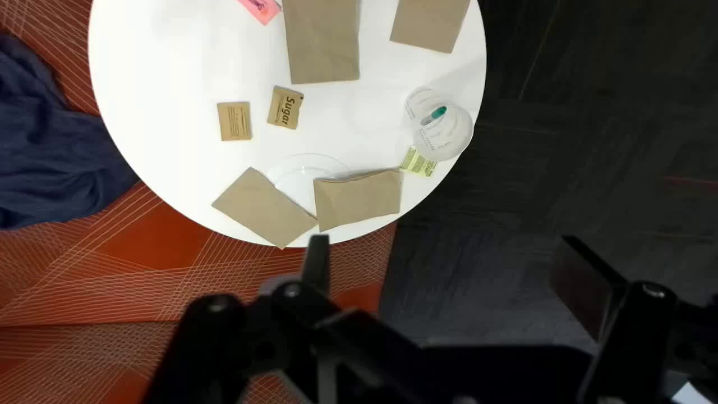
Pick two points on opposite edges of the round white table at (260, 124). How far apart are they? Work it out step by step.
True span ≈ 56.6 cm
Opposite edges: (106, 124), (474, 124)
Apparent span = 474 - 106 = 368 px
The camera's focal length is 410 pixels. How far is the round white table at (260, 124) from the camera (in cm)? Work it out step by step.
Depth = focal length × true span / apparent span = 410 × 56.6 / 368 = 63.1 cm
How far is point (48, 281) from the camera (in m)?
1.098
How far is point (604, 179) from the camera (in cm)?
183.4
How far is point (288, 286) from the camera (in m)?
0.115
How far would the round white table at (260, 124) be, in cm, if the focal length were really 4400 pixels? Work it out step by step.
Depth = focal length × true span / apparent span = 4400 × 56.6 / 368 = 676.7 cm
